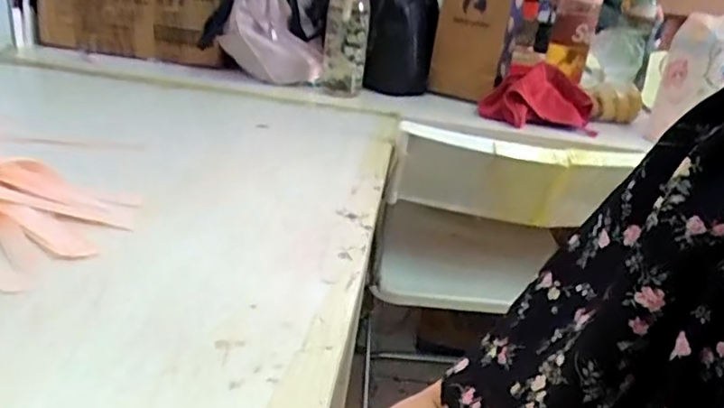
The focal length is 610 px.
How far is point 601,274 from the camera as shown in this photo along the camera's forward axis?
27.0cm

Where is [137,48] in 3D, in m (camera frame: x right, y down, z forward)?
(-0.433, -0.301, 1.178)

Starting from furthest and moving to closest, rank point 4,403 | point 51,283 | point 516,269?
point 516,269 → point 51,283 → point 4,403

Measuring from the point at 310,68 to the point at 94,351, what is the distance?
743 millimetres

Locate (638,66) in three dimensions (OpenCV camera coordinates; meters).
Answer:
(0.513, -0.255, 1.132)

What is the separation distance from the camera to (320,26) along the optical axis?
4.067 feet

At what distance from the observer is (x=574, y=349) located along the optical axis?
244mm

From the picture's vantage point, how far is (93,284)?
46.2 cm

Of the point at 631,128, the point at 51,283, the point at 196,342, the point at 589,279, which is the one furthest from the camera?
the point at 631,128

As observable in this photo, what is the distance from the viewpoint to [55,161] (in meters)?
0.737

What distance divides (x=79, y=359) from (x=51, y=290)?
3.32 inches

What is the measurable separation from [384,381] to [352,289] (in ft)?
3.495

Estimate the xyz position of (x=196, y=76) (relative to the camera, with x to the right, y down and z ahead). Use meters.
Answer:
(-0.291, -0.224, 1.071)

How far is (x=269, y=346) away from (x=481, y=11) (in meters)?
0.804

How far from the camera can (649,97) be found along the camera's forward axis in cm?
116.8

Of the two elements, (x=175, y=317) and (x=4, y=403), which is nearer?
(x=4, y=403)

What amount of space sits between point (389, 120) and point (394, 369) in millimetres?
805

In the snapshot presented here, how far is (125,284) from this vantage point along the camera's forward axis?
462mm

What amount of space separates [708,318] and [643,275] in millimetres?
25

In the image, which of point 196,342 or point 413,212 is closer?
point 196,342

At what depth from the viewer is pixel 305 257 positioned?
54.7cm

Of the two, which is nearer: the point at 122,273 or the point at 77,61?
the point at 122,273

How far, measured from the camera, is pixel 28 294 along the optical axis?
0.446 meters
